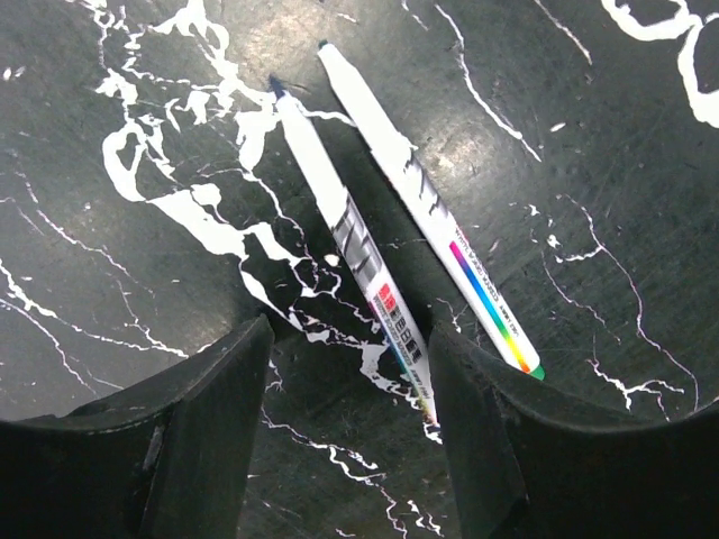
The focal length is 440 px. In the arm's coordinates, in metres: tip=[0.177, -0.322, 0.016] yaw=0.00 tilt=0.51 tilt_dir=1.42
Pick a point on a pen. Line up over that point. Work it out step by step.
Pen: pixel (390, 148)
Where the gripper would land: (345, 325)
Gap right in the picture ≈ 0.012 m
Gap up in the picture ≈ 0.059 m
Picture right, in the arm's axes = (cos(yaw), sin(yaw)) = (cos(0.00), sin(0.00)) = (1.000, 0.000)
Picture up, in the arm's axes = (-sin(yaw), cos(yaw)) = (0.000, 1.000)
Move = gap right · picture right + gap up · picture up = 0.012 · (1.000, 0.000) + 0.059 · (0.000, 1.000) = (0.012, 0.059) m
New position = tip + move = (0.177, -0.322) + (0.012, 0.059) = (0.189, -0.263) m
Distance to move = √(0.012² + 0.059²) = 0.060 m
Lined up to begin with (within 0.02 m)? 0.060 ≥ 0.02, so no
